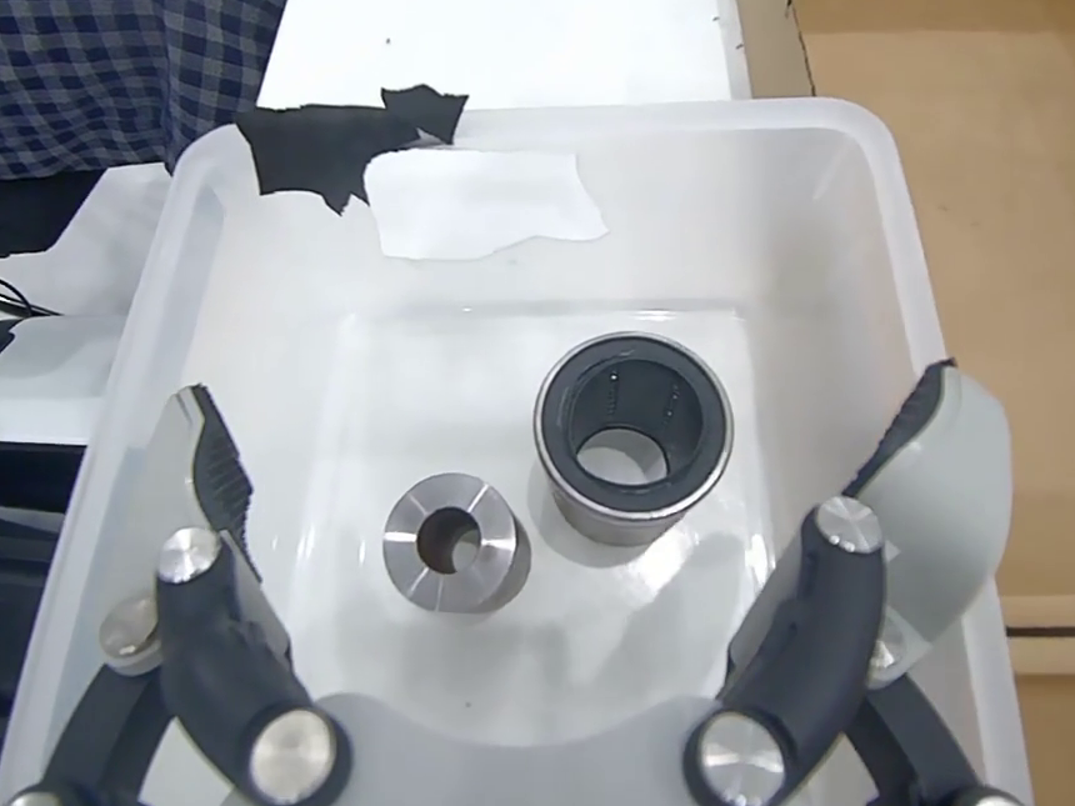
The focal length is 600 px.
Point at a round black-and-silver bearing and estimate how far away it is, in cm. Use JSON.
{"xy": [650, 388], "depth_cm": 17.8}
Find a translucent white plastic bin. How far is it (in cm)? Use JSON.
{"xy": [761, 236], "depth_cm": 20.1}
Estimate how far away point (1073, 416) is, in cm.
21.0
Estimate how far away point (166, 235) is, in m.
0.16
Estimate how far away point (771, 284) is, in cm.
22.3
